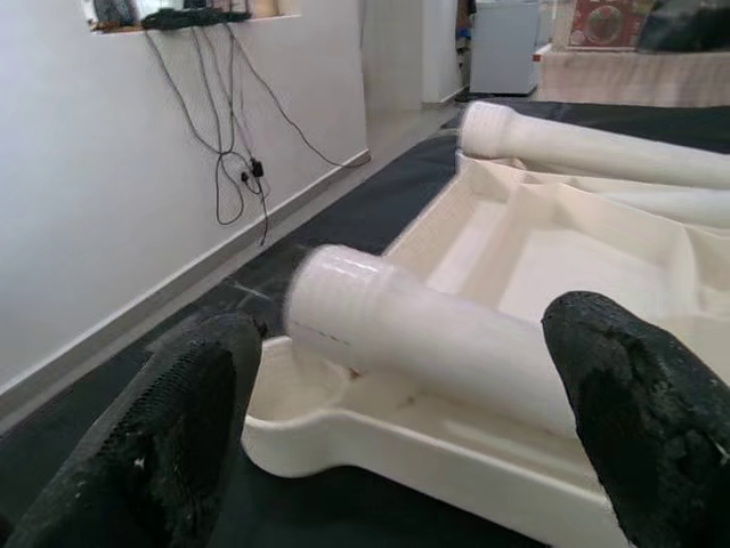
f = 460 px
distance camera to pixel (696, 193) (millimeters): 279
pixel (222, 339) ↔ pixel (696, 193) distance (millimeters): 303
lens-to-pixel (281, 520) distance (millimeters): 184
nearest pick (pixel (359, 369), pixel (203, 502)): pixel (203, 502)
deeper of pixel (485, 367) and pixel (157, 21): pixel (157, 21)
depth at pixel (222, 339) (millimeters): 83
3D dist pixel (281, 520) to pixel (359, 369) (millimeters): 67
